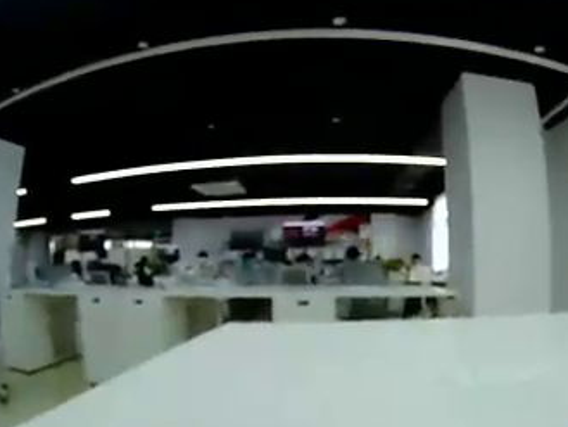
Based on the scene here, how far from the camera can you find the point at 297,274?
4.271 metres

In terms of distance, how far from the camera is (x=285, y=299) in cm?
227.5

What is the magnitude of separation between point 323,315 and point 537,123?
237.1cm

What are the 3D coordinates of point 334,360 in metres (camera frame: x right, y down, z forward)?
(0.073, 0.226, 0.530)

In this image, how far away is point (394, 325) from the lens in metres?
0.818

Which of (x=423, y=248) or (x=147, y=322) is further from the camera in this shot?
(x=423, y=248)

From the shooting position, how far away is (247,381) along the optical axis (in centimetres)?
43.4

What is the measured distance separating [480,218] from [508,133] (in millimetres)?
788

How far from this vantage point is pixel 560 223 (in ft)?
9.622

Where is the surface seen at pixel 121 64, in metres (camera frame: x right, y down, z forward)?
(-1.585, -1.434, 3.042)

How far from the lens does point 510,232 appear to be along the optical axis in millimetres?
2372

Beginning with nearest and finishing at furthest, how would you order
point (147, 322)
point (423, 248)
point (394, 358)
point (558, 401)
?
point (558, 401)
point (394, 358)
point (147, 322)
point (423, 248)

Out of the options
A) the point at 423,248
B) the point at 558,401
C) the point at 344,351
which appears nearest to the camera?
the point at 558,401

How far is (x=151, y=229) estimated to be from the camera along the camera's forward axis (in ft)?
16.359

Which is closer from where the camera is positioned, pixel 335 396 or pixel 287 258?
pixel 335 396

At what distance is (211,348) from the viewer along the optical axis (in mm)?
646

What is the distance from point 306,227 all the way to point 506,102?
2958 millimetres

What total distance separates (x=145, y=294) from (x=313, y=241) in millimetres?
2752

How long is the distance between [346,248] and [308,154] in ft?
4.287

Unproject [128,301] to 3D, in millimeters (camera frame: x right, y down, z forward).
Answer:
(-1134, 571, 2405)

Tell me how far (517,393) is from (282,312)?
202.3 centimetres

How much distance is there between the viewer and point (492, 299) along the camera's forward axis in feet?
7.539

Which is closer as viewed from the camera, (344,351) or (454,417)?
(454,417)
